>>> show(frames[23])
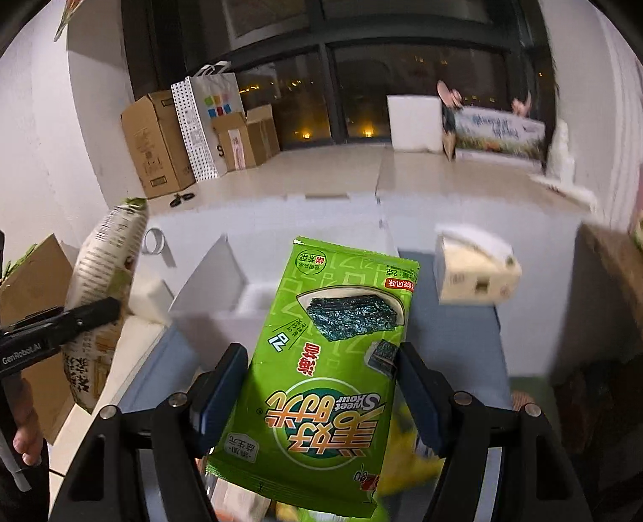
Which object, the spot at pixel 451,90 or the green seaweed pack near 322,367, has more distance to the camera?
The spot at pixel 451,90
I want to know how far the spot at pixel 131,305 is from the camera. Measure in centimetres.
83.5 cm
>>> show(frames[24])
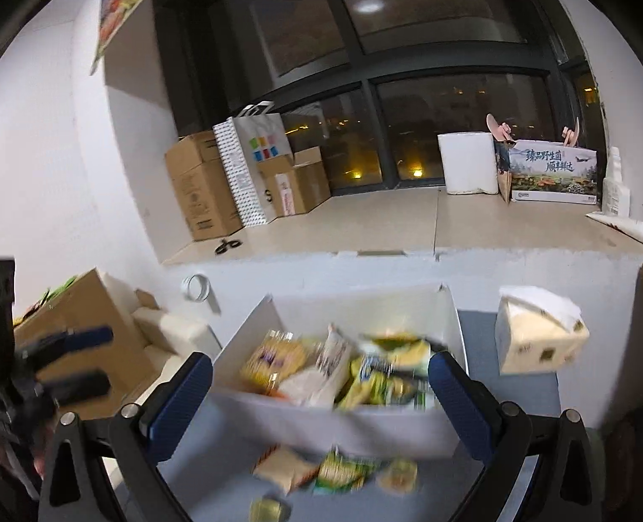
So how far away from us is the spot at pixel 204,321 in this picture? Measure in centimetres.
85.5 cm
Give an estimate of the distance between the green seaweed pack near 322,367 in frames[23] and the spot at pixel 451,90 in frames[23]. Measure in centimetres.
99.1 cm
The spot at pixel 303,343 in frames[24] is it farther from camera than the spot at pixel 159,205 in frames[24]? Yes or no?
No
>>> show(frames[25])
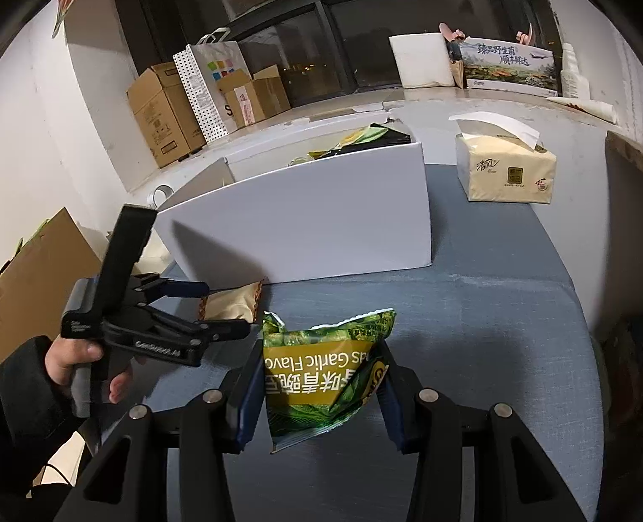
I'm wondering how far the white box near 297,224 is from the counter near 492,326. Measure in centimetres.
18.0 cm
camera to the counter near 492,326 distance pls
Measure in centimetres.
16.3 cm
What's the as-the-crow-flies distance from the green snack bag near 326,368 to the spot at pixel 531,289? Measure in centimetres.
20.3 cm
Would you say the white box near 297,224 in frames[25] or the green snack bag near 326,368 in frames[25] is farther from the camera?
The white box
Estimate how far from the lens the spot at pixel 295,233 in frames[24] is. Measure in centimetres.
66.4 cm
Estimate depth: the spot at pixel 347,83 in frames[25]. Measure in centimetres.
79.1 cm
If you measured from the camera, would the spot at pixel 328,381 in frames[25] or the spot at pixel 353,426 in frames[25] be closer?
The spot at pixel 328,381 in frames[25]
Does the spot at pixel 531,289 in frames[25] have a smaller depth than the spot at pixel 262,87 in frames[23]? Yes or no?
Yes
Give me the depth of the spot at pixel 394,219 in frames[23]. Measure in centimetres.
47.5 cm
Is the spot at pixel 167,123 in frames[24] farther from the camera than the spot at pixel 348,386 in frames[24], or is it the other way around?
The spot at pixel 167,123 in frames[24]
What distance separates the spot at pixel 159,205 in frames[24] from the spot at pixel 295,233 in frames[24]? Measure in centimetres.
57.7 cm
